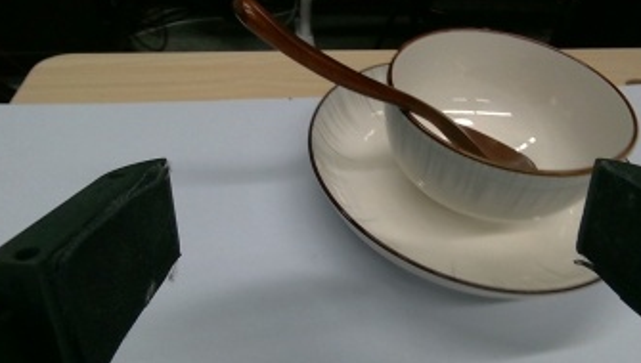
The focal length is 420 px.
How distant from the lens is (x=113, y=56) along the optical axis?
0.365m

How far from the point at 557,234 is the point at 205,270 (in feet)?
0.585

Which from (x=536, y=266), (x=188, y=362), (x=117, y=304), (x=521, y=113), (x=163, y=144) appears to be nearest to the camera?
(x=117, y=304)

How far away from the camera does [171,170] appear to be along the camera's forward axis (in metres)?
0.244

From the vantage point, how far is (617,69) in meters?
0.396

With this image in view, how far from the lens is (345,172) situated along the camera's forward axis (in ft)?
0.765

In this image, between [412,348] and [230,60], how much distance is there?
289 millimetres

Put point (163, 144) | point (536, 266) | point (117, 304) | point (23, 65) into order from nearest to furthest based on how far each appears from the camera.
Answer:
point (117, 304) < point (536, 266) < point (163, 144) < point (23, 65)

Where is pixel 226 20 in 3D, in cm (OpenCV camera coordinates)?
(-36.9, -64.4, 165.2)

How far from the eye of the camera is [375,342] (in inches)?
7.04

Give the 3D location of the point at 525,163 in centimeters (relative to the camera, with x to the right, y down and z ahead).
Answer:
(11.2, -1.0, 21.9)

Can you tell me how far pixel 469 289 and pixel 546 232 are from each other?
0.244ft

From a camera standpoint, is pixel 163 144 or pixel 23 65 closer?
pixel 163 144

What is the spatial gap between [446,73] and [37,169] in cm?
23.6

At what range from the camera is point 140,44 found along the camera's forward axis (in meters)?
1.529

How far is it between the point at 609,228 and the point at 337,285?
13.2cm

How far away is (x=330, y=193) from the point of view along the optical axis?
194mm

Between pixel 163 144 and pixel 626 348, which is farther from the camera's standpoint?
pixel 163 144

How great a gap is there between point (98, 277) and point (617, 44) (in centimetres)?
157.6

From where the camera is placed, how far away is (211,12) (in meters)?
1.647

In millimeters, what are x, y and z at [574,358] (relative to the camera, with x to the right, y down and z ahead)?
(111, 78, 175)

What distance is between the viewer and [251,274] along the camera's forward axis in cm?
20.0

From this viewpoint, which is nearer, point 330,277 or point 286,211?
point 330,277
